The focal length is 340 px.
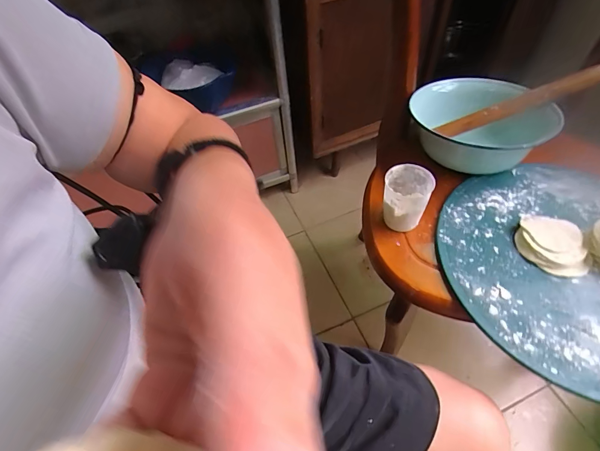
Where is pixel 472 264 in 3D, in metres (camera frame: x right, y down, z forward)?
(0.222, 0.050, 0.439)

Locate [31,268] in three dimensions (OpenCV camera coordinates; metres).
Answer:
(-0.129, 0.020, 0.163)

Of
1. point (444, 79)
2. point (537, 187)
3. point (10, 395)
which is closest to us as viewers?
point (10, 395)

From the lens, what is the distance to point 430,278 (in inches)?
17.56

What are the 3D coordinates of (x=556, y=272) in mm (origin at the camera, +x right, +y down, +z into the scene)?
(316, 57, 418)

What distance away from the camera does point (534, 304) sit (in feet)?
1.300

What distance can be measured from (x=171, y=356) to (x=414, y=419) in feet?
1.017

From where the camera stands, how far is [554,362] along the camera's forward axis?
35.6 cm

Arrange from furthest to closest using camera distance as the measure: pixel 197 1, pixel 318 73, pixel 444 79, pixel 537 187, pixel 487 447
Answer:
pixel 197 1, pixel 318 73, pixel 444 79, pixel 537 187, pixel 487 447

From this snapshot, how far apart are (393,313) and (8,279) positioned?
1.517 ft

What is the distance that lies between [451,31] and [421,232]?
0.846 meters

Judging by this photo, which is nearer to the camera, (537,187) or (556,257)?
(556,257)

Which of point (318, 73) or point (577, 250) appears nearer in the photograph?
point (577, 250)

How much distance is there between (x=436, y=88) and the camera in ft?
1.991

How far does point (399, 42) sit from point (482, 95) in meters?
0.325

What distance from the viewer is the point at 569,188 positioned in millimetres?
500

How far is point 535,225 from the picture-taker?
45.3 cm

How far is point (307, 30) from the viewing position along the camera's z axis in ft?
2.674

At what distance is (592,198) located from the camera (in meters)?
0.484

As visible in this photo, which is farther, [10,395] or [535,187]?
[535,187]

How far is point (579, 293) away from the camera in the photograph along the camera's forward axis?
404 mm

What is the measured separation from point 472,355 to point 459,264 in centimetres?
48.0

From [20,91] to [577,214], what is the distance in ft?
2.022
